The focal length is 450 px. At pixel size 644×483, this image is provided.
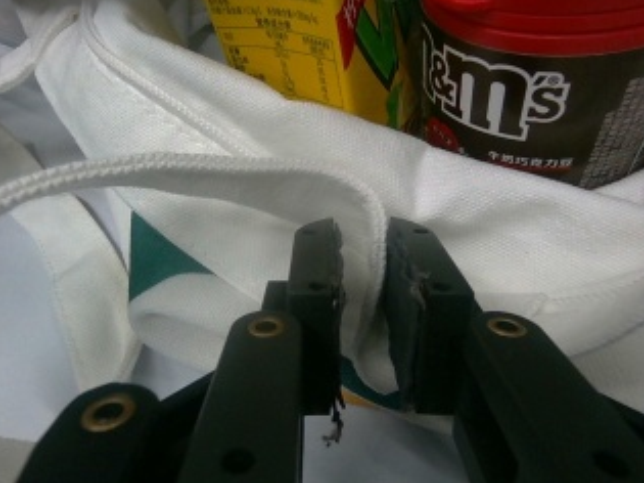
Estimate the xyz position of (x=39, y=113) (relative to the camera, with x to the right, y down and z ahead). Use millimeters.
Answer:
(-152, -69, 234)

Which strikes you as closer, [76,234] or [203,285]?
[203,285]

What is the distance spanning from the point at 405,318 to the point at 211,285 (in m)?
0.04

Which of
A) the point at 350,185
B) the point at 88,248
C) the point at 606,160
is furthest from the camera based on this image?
the point at 88,248

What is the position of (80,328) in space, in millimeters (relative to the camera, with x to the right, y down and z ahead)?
(-74, 27, 134)

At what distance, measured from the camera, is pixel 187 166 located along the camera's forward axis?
3.04 inches

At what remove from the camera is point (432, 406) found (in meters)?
0.08

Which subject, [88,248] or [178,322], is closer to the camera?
[178,322]

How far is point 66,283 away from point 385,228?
0.12 m

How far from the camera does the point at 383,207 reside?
3.89 inches

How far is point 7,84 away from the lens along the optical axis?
138mm

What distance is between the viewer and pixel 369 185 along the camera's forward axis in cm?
9.7

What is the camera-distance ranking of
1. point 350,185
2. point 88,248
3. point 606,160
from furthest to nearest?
point 88,248, point 606,160, point 350,185

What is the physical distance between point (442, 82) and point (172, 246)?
78 millimetres

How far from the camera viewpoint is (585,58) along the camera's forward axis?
90mm

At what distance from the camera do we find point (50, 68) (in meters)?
0.13

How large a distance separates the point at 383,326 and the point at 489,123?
0.06 metres

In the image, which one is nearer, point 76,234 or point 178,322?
point 178,322

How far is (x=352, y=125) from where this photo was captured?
0.11m

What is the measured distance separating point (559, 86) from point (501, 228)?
0.03m

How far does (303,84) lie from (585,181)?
0.258 feet

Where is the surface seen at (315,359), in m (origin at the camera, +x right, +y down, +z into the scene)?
(-0.001, 0.020, 0.075)

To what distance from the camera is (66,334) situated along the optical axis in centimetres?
13.6
